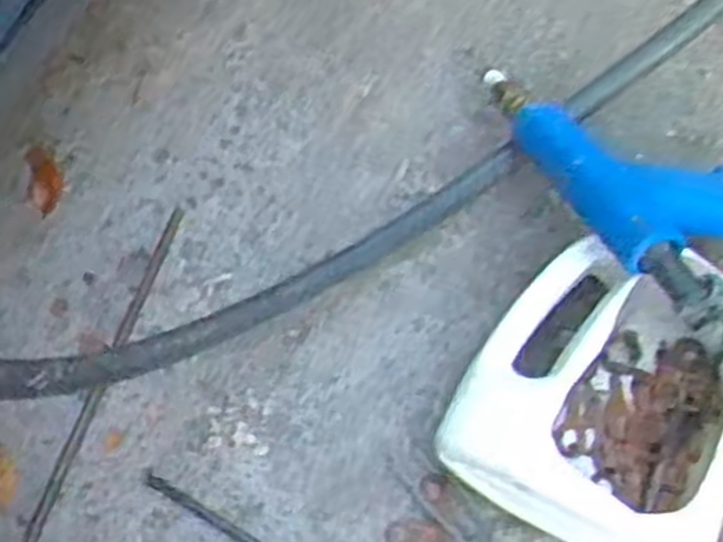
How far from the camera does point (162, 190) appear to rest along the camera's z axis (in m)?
0.806

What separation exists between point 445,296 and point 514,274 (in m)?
0.060

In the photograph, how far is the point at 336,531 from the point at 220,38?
1.539 feet

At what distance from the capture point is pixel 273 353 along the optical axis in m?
0.738

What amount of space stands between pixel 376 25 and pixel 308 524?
1.553 ft

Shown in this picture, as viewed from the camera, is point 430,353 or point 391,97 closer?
point 430,353

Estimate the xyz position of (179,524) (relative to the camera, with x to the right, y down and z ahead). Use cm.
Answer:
(-12.7, 17.7, 67.2)

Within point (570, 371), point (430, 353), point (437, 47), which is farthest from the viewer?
point (437, 47)

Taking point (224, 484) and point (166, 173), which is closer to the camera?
point (224, 484)

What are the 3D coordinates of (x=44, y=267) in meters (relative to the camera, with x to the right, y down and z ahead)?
(-0.253, -0.003, 0.764)

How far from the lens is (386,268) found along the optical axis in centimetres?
77.5

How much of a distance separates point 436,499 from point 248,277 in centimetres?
22.6

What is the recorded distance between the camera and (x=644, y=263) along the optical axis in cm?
66.1

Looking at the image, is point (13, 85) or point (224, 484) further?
point (13, 85)

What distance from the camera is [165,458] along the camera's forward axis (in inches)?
27.27

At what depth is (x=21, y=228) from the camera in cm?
78.3

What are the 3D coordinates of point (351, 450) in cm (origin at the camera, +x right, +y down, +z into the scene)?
(-0.7, 12.9, 70.2)

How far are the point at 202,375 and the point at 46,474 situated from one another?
0.434 ft

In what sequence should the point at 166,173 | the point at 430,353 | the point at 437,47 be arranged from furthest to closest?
the point at 437,47 > the point at 166,173 > the point at 430,353

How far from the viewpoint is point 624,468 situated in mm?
696

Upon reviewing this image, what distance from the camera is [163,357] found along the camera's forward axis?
58.7 centimetres

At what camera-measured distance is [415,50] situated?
2.948 feet

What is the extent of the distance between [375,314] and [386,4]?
1.092ft
